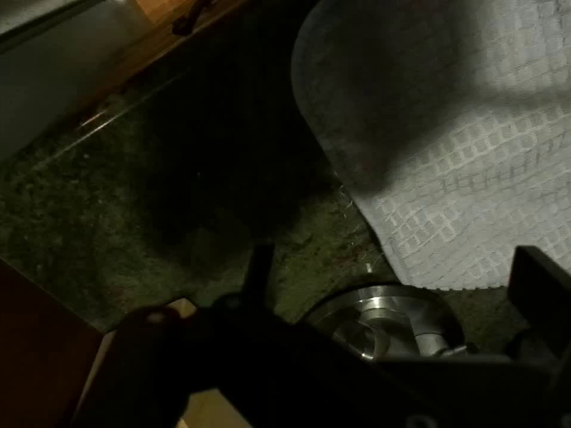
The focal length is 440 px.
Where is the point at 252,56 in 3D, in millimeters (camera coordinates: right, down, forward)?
(-23, -113, 316)

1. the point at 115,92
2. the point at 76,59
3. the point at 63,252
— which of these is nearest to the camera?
the point at 115,92

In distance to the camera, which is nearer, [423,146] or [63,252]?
[423,146]

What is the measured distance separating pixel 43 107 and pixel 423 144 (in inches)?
21.72

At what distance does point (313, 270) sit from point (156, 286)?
16.0cm

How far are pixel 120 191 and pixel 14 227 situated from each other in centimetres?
10.9

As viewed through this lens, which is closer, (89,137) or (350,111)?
(350,111)

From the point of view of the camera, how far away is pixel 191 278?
0.442 meters

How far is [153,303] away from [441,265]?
0.962ft

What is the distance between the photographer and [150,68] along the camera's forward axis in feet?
1.053

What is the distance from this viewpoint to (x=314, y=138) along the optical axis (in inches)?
13.94

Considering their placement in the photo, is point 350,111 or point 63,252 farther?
point 63,252

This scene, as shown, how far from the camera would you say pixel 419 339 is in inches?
18.02

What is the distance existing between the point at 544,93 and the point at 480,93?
0.165 feet

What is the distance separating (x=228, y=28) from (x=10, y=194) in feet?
0.778

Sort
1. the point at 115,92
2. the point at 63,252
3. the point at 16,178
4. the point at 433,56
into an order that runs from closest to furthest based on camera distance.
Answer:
the point at 433,56, the point at 115,92, the point at 16,178, the point at 63,252

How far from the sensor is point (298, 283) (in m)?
0.444

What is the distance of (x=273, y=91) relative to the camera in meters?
0.331

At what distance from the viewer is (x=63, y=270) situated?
1.431 feet

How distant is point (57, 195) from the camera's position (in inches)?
15.15

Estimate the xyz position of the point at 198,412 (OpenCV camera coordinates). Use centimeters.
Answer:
(-7.5, 17.4, 38.8)

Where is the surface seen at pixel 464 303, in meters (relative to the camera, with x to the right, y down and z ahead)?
(0.197, 0.098, 0.470)

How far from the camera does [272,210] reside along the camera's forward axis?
15.52 inches
